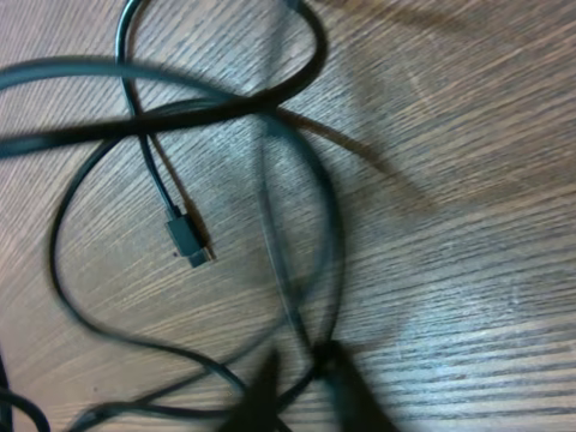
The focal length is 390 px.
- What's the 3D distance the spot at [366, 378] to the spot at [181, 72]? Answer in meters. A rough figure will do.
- Best guess: 0.13 meters.
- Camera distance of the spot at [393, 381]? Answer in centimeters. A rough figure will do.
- Around 14 centimeters.
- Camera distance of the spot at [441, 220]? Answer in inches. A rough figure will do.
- Approximately 4 inches.
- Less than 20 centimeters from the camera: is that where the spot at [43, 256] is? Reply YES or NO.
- NO
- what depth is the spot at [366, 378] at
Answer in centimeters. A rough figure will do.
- About 14 centimeters from the camera.
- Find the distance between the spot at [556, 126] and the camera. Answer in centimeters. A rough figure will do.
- 8 centimeters or so.
